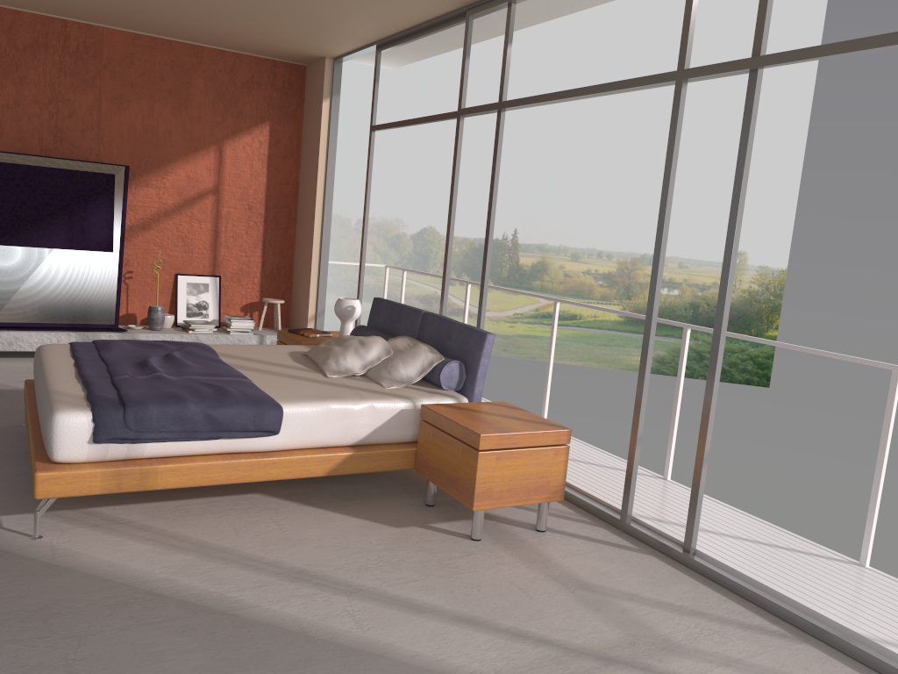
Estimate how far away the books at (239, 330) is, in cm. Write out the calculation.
Opposite edges: (225, 330), (253, 330)
Real size ≈ 29.7 cm
Apparent size = 253 − 225 = 28 px
Focal length ≈ 780 px
Distance from the camera = focal length × real size / apparent size = 780 × 29.7 / 28 = 827.4 cm
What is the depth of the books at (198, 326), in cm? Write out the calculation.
Opposite edges: (184, 325), (215, 327)
Real size ≈ 31.8 cm
Apparent size = √((215 − 184)² + (327 − 325)²) = 31 px
Distance from the camera = focal length × real size / apparent size = 780 × 31.8 / 31 = 800.1 cm
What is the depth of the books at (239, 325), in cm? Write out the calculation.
Opposite edges: (224, 324), (254, 324)
Real size ≈ 32.1 cm
Apparent size = 254 − 224 = 30 px
Distance from the camera = focal length × real size / apparent size = 780 × 32.1 / 30 = 834.6 cm
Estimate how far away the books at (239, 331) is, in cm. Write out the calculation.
Opposite edges: (225, 330), (253, 332)
Real size ≈ 30.3 cm
Apparent size = √((253 − 225)² + (332 − 330)²) = 28 px
Distance from the camera = focal length × real size / apparent size = 780 × 30.3 / 28 = 844.1 cm
